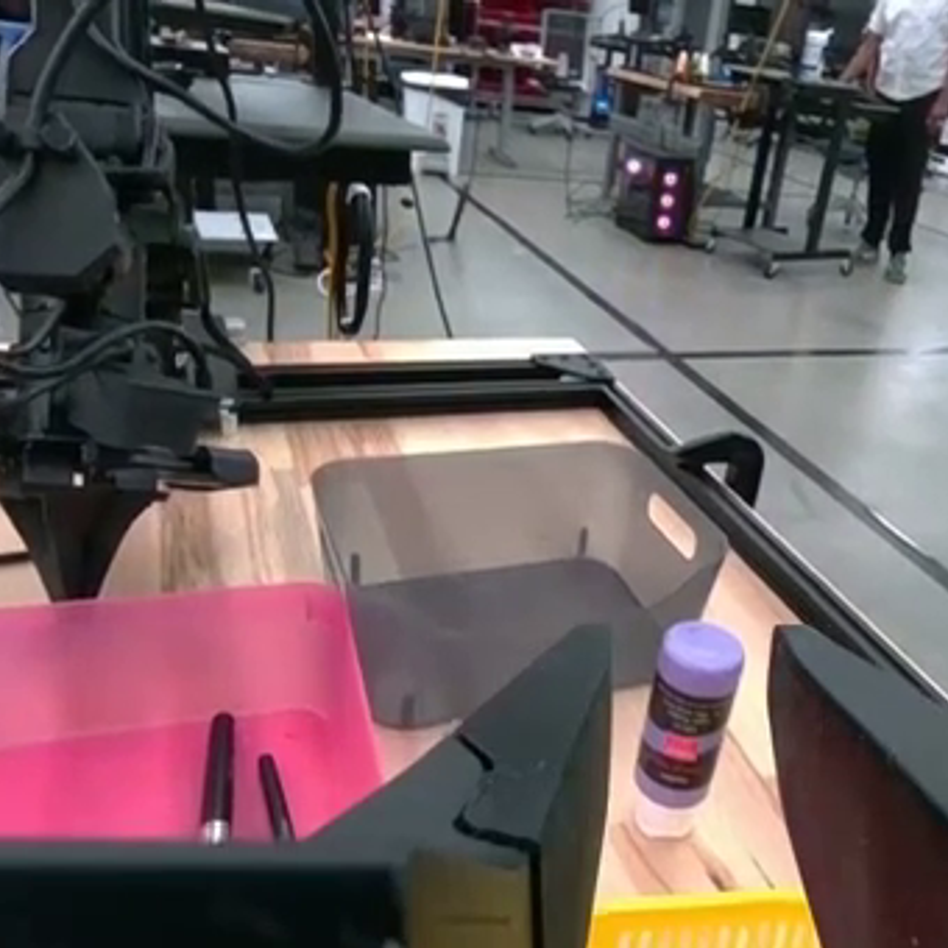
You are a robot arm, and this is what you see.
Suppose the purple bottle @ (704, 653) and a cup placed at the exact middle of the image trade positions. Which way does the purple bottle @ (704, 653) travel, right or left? left
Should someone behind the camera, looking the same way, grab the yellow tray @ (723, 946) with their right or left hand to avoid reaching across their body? right
